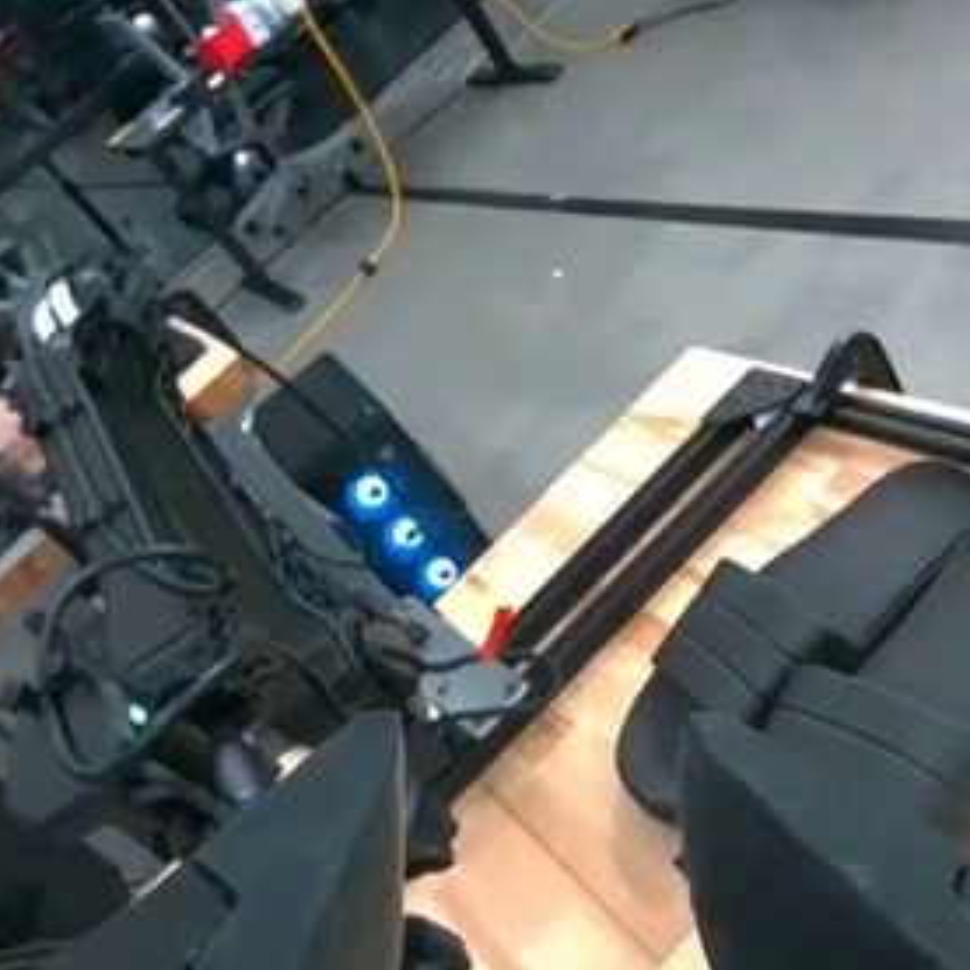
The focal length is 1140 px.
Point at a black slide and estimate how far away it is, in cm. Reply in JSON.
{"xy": [782, 618], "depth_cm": 62.6}
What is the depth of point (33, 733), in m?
0.489
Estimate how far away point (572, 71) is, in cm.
469.8
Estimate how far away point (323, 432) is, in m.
2.261
